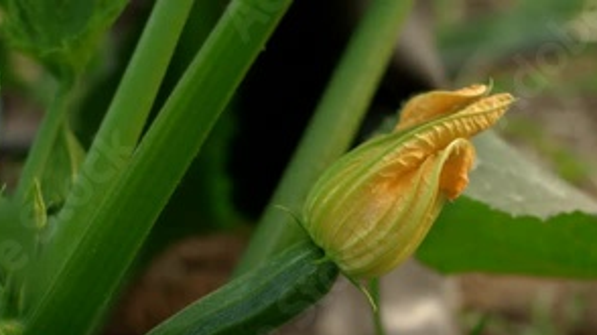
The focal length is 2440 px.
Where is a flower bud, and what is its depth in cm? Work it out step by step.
Position in the image: (399, 181)
Opposite edges: (327, 254), (488, 88)
Size in the image = √((488 − 327)² + (254 − 88)²) = 231 px
Physical size ≈ 9.2 cm
Distance = focal length × physical size / size in the image = 2440 × 9.2 / 231 = 97.2 cm
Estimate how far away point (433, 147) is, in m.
0.973
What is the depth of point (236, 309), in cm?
101.1
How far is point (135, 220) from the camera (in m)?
0.995
